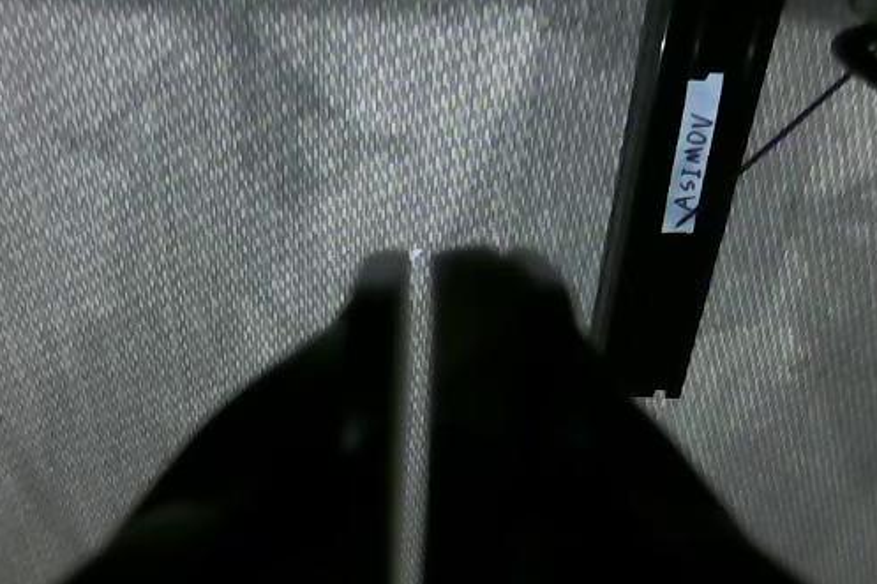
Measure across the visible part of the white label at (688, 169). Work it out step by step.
Physical span ≈ 9.9 cm
Endpoints: (677, 234), (707, 72)
Apparent span = √((707 − 677)² + (234 − 72)²) = 165 px
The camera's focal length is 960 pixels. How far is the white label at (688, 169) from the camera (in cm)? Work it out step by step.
Distance = focal length × physical span ÷ apparent span = 960 × 9.9 ÷ 165 = 57.6 cm
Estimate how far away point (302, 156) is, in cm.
58.1
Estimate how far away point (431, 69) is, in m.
0.54
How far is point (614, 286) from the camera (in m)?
0.62
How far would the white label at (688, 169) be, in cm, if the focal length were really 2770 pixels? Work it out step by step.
Distance = focal length × physical span ÷ apparent span = 2770 × 9.9 ÷ 165 = 166.2 cm
